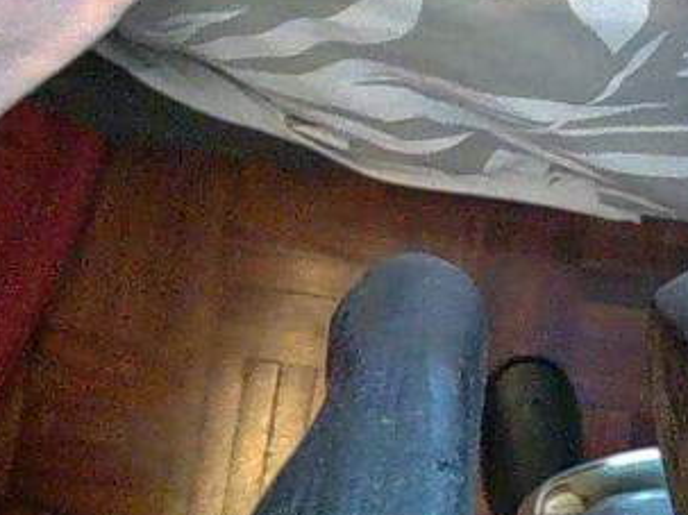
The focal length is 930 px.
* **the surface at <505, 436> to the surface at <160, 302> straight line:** 26.0 cm
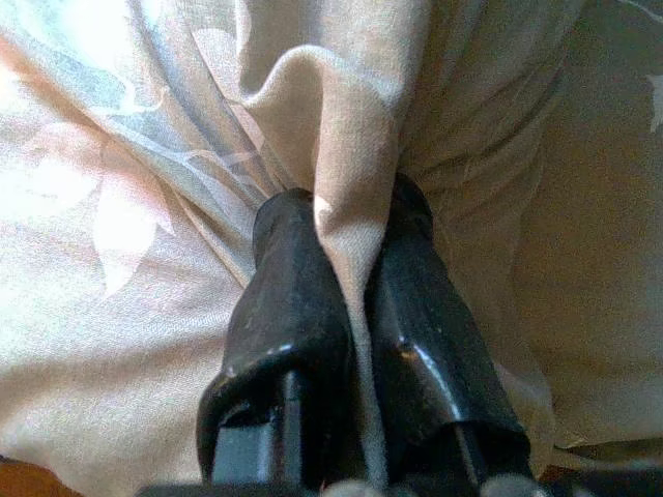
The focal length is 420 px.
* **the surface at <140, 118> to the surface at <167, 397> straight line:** 6.1 cm
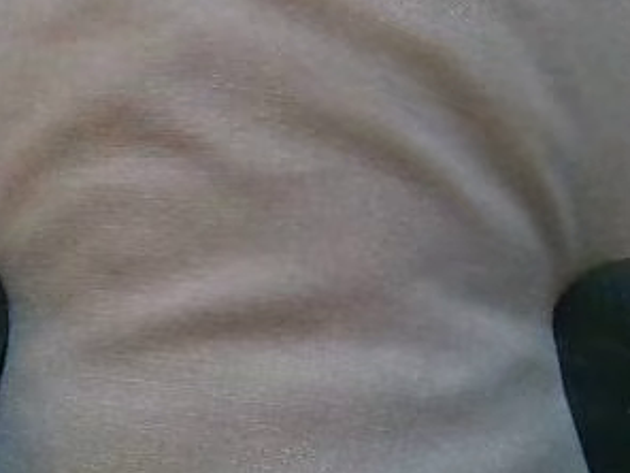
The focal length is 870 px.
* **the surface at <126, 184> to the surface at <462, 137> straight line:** 3.6 cm
